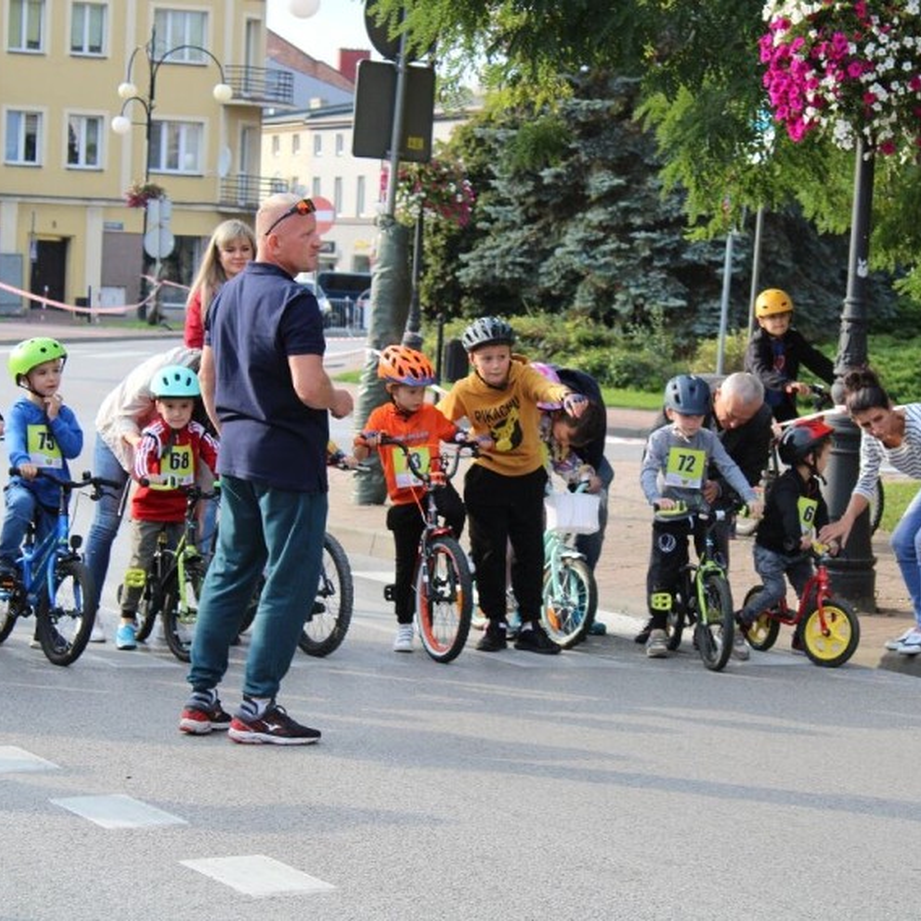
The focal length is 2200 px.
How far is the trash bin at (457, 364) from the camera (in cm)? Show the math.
Edge pixels: (452, 338), (452, 384)
True span ≈ 34.8 cm
Span in pixels = 384 - 338 = 46 px
Distance = focal length * true span / span in pixels = 2200 * 34.8 / 46 = 1664.3 cm
